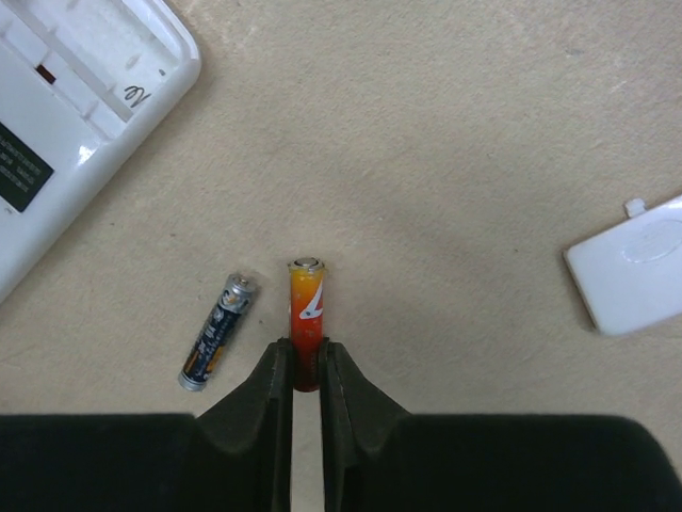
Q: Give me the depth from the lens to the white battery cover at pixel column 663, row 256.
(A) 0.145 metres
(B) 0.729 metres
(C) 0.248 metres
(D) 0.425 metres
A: A
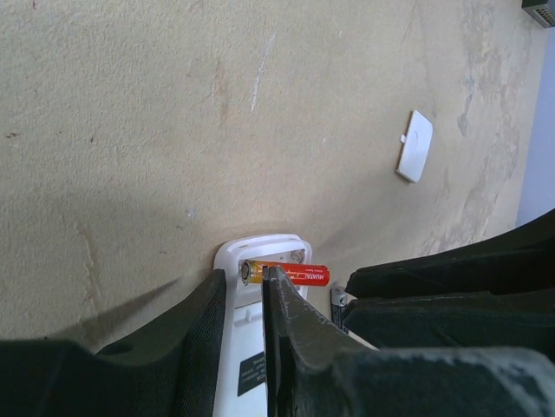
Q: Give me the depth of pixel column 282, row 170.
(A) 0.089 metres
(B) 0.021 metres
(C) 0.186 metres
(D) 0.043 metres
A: C
